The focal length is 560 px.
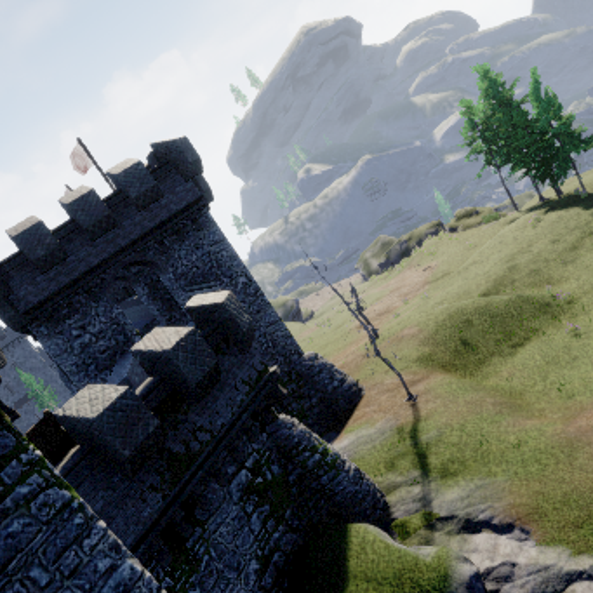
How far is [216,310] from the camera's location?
59.3 ft

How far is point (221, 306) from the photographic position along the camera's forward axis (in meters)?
18.0

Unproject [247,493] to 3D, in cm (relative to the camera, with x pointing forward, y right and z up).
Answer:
(1718, -156, -630)

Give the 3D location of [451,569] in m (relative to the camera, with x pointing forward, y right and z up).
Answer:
(14.86, 4.34, -7.68)

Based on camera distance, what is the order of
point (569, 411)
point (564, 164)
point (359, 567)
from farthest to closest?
point (564, 164), point (569, 411), point (359, 567)

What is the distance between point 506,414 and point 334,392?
31.1ft

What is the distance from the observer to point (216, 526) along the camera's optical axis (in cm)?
1586

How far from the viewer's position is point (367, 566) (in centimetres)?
1604

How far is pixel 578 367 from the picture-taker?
23.0 m

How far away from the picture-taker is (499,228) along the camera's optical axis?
53.6 metres

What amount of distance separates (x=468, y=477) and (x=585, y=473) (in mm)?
3840

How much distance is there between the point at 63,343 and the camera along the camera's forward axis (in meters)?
24.6

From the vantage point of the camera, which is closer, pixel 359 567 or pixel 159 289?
pixel 359 567

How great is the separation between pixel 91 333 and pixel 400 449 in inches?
573

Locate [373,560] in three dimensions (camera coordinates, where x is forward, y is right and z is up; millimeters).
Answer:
(16102, 2315, -8040)

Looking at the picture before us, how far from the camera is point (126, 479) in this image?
13.7 meters

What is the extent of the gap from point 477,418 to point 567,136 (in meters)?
32.5

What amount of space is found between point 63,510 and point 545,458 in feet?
51.3

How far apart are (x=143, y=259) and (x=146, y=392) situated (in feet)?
40.1

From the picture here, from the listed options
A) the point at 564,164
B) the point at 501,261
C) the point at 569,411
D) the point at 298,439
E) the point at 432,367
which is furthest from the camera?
the point at 564,164

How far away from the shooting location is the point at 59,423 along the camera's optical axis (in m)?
13.8

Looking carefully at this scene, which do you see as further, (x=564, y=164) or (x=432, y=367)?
(x=564, y=164)

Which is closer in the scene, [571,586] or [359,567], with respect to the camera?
[571,586]
